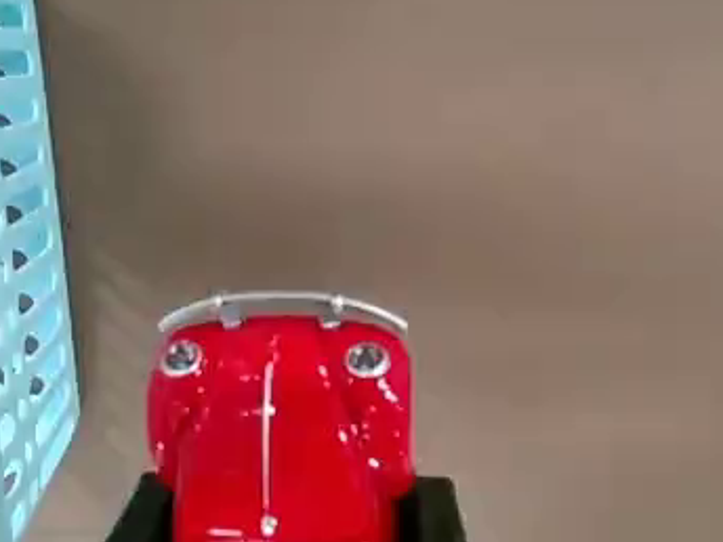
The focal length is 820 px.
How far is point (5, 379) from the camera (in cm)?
31.0
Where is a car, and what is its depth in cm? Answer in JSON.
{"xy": [280, 463], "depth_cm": 12.7}
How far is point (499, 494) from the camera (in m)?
0.429
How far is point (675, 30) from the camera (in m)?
0.369
